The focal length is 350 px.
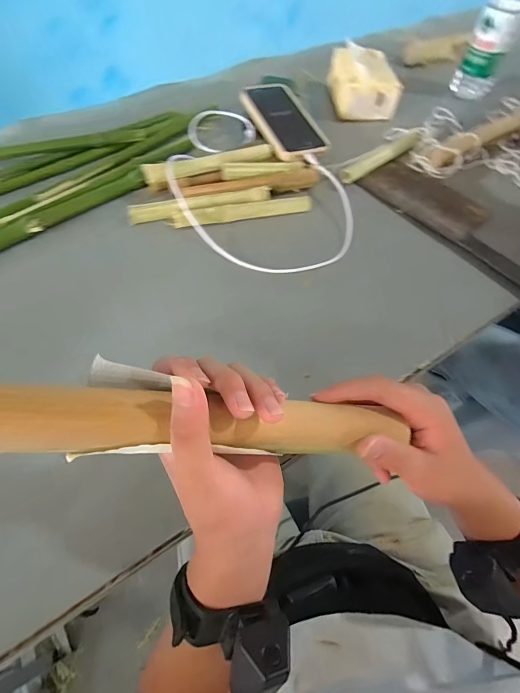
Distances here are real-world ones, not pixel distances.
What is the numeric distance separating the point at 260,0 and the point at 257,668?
1.529m

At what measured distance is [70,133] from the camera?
1.883 feet

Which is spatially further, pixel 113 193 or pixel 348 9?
pixel 348 9

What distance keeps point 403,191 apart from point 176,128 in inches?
13.98

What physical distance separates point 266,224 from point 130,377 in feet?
1.073

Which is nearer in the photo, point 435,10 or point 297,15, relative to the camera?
point 297,15

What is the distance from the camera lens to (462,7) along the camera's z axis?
4.833ft

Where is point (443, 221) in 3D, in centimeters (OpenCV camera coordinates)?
(24.5, -16.6, 46.6)

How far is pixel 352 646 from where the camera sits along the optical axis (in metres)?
0.324

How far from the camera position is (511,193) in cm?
51.6

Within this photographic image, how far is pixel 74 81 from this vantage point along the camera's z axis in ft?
3.343

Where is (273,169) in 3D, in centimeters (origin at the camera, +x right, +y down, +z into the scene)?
(1.9, -25.5, 50.2)

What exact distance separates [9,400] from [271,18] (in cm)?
145.4

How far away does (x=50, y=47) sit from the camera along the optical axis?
955 millimetres

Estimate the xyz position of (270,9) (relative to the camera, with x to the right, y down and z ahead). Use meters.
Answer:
(0.032, -1.067, 1.107)

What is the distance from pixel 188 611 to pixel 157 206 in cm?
43.4

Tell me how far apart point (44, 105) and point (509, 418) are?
4.848ft

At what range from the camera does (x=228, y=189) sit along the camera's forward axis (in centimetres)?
47.9

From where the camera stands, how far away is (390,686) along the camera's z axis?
0.891 feet

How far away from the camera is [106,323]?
1.457 feet

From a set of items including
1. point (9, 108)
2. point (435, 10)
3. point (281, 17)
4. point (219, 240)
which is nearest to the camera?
point (219, 240)

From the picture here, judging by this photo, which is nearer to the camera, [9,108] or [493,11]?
[493,11]

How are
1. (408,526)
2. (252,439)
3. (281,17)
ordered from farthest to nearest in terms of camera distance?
1. (281,17)
2. (408,526)
3. (252,439)
